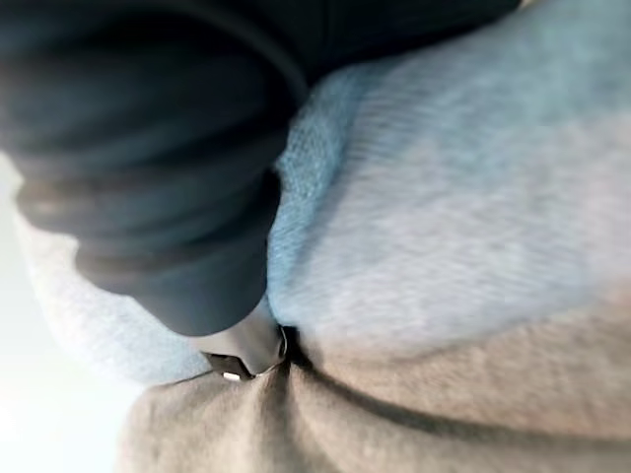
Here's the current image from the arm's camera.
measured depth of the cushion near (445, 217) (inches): 2.3
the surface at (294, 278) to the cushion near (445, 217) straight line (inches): 1.5
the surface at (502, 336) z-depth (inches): 2.4
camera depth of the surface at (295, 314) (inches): 3.1
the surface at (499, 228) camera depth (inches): 2.2
